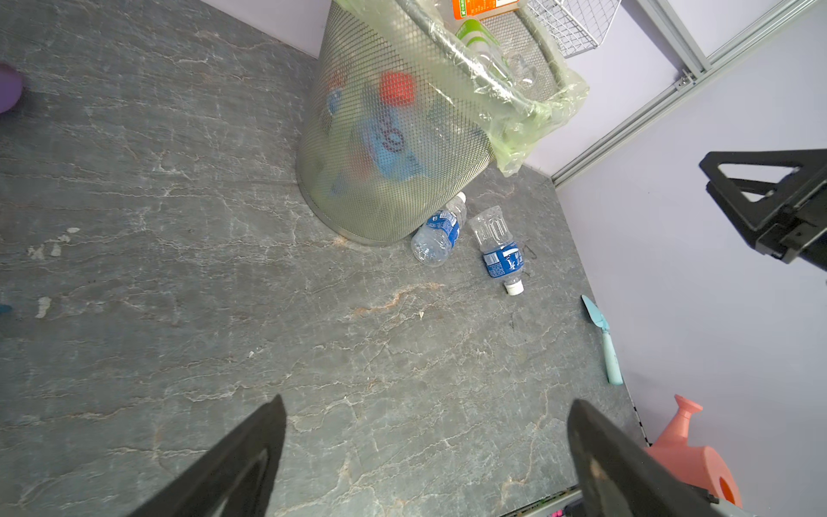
### Project the fingertip-to-bin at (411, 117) vector onto the approach axis: how long is it?
About 227 mm

### If I want the fingers aimed exactly at the bin, how do I shift them without going forward?
Left: 3 mm / up: 73 mm

